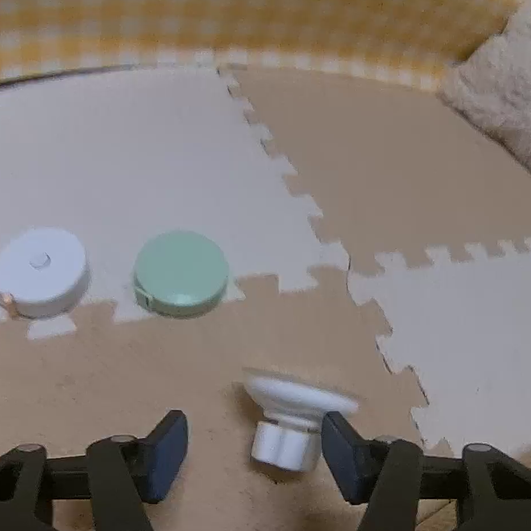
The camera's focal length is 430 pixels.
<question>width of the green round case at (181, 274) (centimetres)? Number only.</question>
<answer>5.2</answer>
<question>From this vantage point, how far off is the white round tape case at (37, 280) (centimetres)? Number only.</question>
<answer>19.8</answer>
